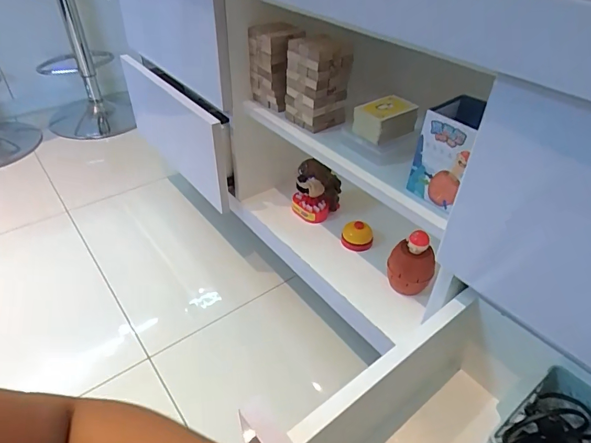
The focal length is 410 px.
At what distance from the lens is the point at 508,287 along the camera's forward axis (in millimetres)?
487

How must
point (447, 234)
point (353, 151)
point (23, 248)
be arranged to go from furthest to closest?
point (23, 248) > point (353, 151) > point (447, 234)

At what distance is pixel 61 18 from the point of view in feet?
4.740

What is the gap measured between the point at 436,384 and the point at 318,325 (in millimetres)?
381

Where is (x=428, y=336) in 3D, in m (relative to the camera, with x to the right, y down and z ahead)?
(0.148, 0.128, 0.453)

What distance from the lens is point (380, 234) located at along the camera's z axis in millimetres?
838

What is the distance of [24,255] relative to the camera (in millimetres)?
1101

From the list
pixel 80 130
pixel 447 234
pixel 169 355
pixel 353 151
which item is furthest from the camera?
pixel 80 130

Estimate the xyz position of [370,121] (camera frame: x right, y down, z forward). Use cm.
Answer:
(11.3, -15.0, 61.0)

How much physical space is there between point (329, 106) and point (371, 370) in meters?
0.431

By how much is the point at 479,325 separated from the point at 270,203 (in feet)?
1.732

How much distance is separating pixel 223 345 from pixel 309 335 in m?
0.186

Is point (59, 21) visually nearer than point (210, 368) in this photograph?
No

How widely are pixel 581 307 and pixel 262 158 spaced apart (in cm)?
60.8

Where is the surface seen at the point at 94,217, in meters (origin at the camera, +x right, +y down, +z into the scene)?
(-0.560, -0.011, 1.133)

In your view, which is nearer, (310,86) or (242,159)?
(310,86)

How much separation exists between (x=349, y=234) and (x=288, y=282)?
0.855ft

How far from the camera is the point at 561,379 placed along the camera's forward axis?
0.443 metres

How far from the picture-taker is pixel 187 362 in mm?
860

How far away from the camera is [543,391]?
45.2cm

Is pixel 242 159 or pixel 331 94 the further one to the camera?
pixel 242 159

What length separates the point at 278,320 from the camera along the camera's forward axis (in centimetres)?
90.4

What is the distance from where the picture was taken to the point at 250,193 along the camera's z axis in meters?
0.940
